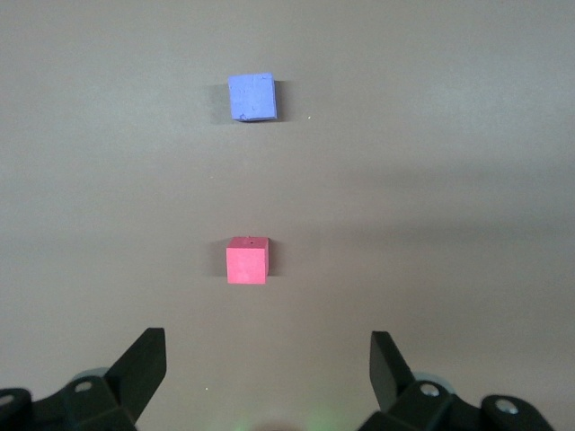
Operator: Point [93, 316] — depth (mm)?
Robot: 629 mm
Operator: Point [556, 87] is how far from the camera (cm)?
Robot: 52.7 cm
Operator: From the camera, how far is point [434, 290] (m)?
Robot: 0.606 m
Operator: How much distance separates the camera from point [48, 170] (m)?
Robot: 0.569 m
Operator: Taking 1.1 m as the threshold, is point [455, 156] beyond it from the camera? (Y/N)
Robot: N
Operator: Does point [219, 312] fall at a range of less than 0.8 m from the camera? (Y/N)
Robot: Y
